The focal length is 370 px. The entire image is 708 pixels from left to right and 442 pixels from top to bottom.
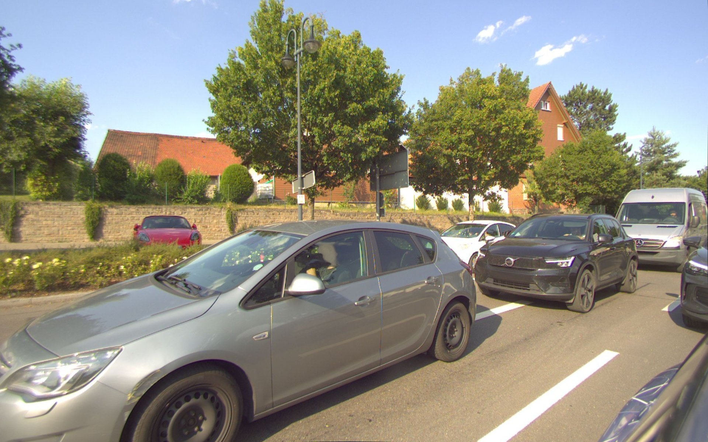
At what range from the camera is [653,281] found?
8.79 meters

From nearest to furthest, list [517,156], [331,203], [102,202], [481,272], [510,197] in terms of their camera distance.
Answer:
[481,272] → [517,156] → [102,202] → [331,203] → [510,197]

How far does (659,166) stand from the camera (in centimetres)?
4191

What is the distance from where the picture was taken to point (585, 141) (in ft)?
75.7

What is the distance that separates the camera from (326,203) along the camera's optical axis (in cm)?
2746

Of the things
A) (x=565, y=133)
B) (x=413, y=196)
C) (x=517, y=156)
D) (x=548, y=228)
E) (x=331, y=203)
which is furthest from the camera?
(x=565, y=133)

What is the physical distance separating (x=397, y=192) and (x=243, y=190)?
1273 centimetres

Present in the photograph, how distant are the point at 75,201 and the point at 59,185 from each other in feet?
7.25

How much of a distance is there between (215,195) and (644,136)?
157ft

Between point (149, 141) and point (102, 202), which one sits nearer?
point (102, 202)

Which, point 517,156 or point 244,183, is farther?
point 244,183

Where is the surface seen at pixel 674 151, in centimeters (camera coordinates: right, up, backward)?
(3687, 713, -4149)

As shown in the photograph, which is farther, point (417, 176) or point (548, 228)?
point (417, 176)

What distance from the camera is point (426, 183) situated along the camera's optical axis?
20.1m

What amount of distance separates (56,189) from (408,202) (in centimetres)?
2312

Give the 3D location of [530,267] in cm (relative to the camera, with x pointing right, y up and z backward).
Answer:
(297, -81, -602)

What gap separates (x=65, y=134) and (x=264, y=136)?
13.1 metres

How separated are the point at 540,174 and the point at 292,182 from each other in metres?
20.0

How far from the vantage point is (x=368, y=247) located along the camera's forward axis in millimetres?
3279

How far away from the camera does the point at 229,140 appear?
13.4 m

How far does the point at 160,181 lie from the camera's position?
2099 centimetres

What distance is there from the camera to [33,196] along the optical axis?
61.4ft

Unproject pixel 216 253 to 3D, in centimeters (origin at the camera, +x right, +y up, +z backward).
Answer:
(-134, -36, -367)
